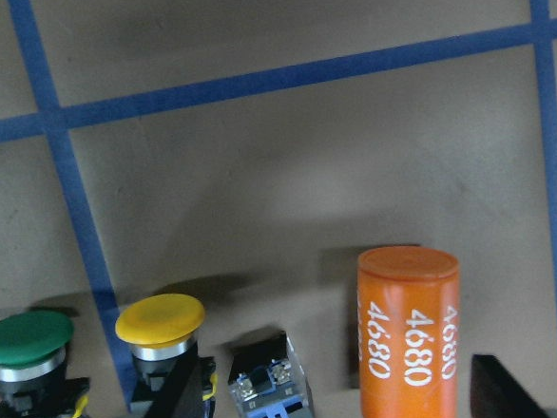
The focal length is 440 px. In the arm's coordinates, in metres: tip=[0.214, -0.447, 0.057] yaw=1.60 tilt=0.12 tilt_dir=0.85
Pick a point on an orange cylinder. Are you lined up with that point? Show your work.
Orange cylinder: pixel (408, 330)
Where the gripper would land: (317, 291)
Offset right in the picture: about 0.034 m
Offset up in the picture: about -0.002 m
Picture right, in the arm's axes = (cos(yaw), sin(yaw)) = (cos(1.60), sin(1.60)) = (-0.029, 1.000)
Picture up, in the arm's axes = (-sin(yaw), cos(yaw)) = (-1.000, -0.029)
Move = offset right * picture right + offset up * picture up = 0.034 * (-0.029, 1.000) + (-0.002) * (-1.000, -0.029) = (0.001, 0.034) m
New position = tip + move = (0.214, -0.447) + (0.001, 0.034) = (0.215, -0.413) m
Distance to move = sqrt(0.001^2 + 0.034^2) = 0.034 m
Lined up (within 0.02 m)? 0.034 >= 0.02, so no
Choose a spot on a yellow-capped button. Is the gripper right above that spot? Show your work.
Yellow-capped button: pixel (161, 322)
Where the gripper would land: (317, 291)
Offset right in the picture: about -0.072 m
Offset up in the picture: about 0.000 m
Picture right, in the arm's axes = (cos(yaw), sin(yaw)) = (cos(1.60), sin(1.60)) = (-0.029, 1.000)
Picture up, in the arm's axes = (-sin(yaw), cos(yaw)) = (-1.000, -0.029)
Move = offset right * picture right + offset up * picture up = -0.072 * (-0.029, 1.000) + 0.000 * (-1.000, -0.029) = (0.002, -0.072) m
New position = tip + move = (0.214, -0.447) + (0.002, -0.072) = (0.216, -0.519) m
Distance to move = sqrt(0.002^2 + (-0.072)^2) = 0.072 m
Lined up (within 0.02 m)? 0.072 >= 0.02, so no
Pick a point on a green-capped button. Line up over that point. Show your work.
Green-capped button: pixel (31, 335)
Where the gripper would land: (317, 291)
Offset right in the picture: about -0.129 m
Offset up in the picture: about -0.005 m
Picture right, in the arm's axes = (cos(yaw), sin(yaw)) = (cos(1.60), sin(1.60)) = (-0.029, 1.000)
Picture up, in the arm's axes = (-sin(yaw), cos(yaw)) = (-1.000, -0.029)
Move = offset right * picture right + offset up * picture up = -0.129 * (-0.029, 1.000) + (-0.005) * (-1.000, -0.029) = (0.009, -0.129) m
New position = tip + move = (0.214, -0.447) + (0.009, -0.129) = (0.223, -0.576) m
Distance to move = sqrt(0.009^2 + (-0.129)^2) = 0.129 m
Lined up already (within 0.02 m)? 0.129 >= 0.02, so no
